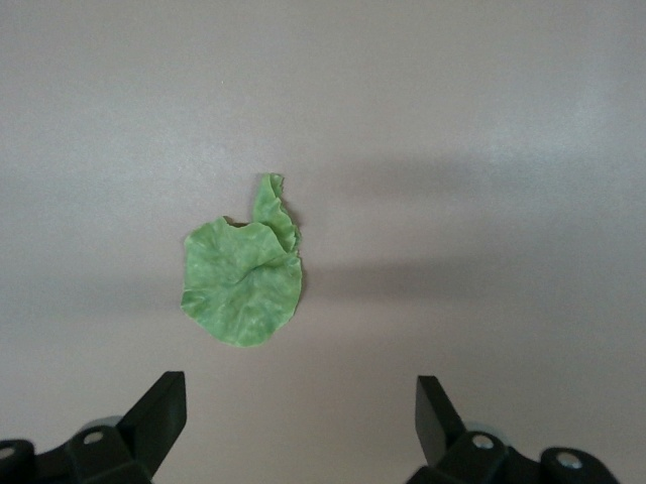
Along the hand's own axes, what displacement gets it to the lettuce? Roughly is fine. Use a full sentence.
Relative to the jaws and in their own frame, the lettuce is 2 inches to the left, 1 inch up and 7 inches forward.
